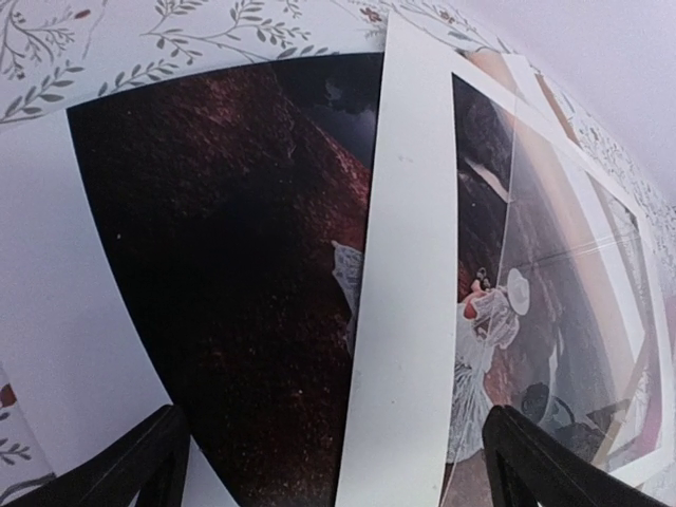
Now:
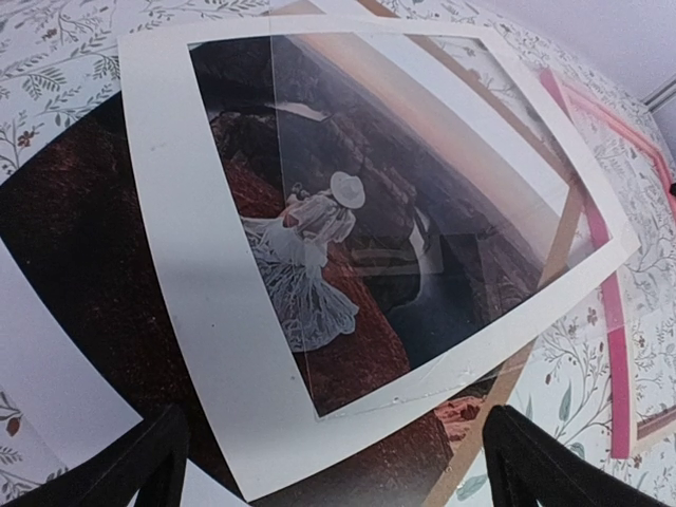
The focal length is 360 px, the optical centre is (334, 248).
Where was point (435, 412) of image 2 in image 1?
out of view
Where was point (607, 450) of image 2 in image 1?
out of view
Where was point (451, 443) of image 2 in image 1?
out of view
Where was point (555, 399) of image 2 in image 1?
out of view
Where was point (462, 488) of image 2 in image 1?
out of view
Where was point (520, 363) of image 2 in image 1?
out of view
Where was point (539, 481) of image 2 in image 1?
on the gripper
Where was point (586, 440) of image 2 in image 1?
out of view
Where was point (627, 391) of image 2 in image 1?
out of view
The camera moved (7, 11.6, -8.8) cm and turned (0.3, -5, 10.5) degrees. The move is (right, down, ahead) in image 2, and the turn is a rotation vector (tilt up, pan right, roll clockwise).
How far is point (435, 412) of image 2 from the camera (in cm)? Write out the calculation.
Match in image 1: out of view, so can't triangulate
Estimated depth ≈ 18.2 cm
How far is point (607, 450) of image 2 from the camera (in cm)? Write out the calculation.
Match in image 1: out of view, so can't triangulate
Estimated depth ≈ 21.3 cm
